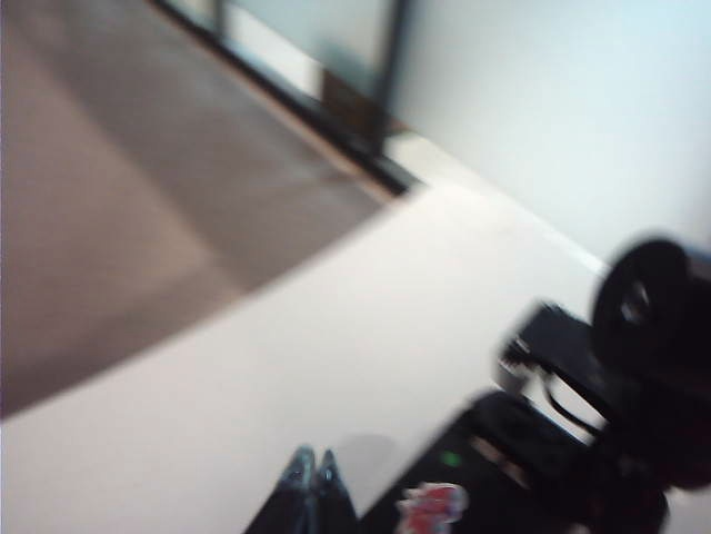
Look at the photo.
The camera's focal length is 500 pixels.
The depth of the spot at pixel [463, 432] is 35.7 centimeters.
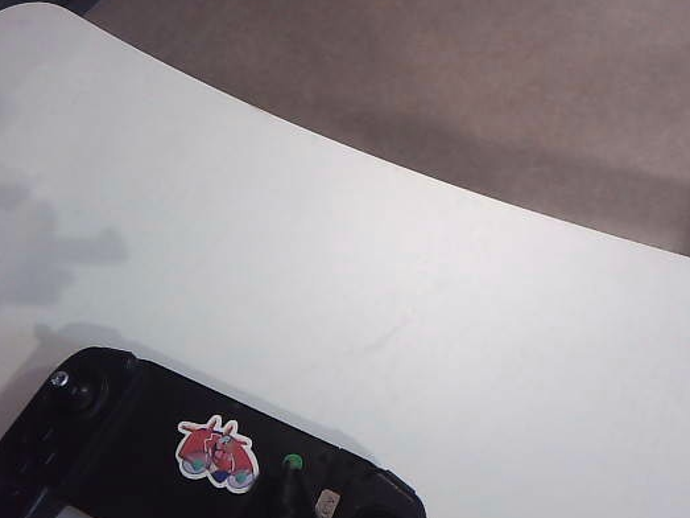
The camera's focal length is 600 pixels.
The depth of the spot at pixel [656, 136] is 132.3 centimeters.
